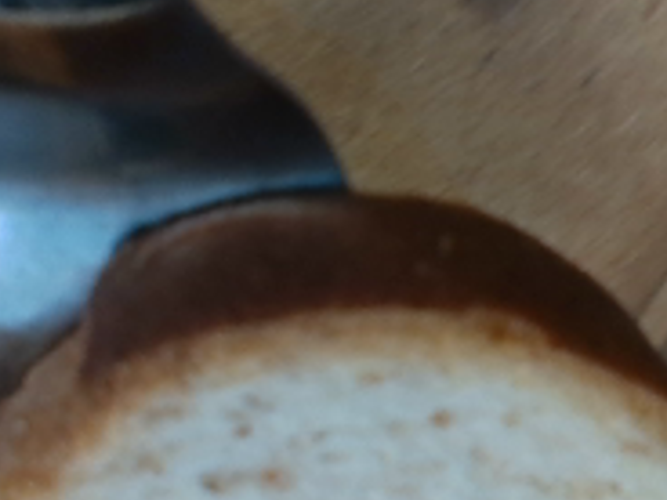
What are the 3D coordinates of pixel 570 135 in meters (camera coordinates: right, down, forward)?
(0.056, -0.027, 0.260)

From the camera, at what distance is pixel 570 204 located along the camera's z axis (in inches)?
10.45

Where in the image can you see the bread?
(299, 429)

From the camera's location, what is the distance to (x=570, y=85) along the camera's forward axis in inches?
10.06

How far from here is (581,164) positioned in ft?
0.861

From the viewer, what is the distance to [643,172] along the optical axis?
10.42 inches

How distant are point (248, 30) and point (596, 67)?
0.264 ft

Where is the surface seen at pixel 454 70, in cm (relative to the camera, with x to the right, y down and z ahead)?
(2.8, -4.1, 25.1)

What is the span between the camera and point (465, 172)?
260 mm

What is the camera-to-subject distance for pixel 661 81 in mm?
258

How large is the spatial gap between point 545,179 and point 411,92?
0.039 metres

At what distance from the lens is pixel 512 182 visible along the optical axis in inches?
10.31

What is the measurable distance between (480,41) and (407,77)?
0.018 meters

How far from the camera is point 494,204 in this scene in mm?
264
